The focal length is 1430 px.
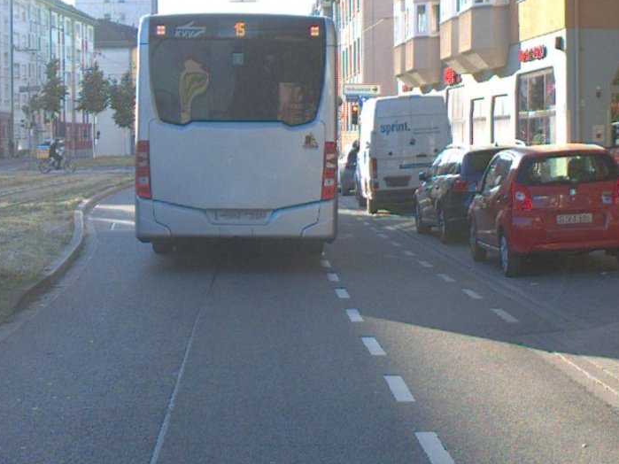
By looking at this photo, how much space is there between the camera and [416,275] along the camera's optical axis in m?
17.3

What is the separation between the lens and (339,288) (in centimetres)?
1571

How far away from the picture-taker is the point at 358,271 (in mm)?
17741

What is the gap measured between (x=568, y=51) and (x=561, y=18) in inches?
35.2

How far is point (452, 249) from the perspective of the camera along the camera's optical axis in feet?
69.5

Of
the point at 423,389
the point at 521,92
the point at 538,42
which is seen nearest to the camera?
the point at 423,389

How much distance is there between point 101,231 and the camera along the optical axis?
25285mm

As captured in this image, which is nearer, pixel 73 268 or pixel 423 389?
pixel 423 389

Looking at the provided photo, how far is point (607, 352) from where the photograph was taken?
10.6 meters

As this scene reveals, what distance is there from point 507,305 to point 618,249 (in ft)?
12.1

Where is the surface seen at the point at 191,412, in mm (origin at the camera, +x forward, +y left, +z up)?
(8306, 681, -989)

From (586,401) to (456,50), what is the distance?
36.8 m

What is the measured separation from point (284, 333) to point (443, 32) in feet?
117

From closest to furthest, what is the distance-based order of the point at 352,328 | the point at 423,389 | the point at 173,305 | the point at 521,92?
the point at 423,389, the point at 352,328, the point at 173,305, the point at 521,92

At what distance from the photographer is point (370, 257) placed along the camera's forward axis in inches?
781

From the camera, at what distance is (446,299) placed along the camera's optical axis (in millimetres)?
14547

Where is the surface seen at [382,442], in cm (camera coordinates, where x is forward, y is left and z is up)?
(763, -38, -106)

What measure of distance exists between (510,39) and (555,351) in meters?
30.7

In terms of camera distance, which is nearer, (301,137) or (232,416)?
(232,416)

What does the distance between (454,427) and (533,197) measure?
906 centimetres

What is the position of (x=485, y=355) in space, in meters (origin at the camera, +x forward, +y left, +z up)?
(10.77, -1.32, -0.87)

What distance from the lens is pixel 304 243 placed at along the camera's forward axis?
20086 mm
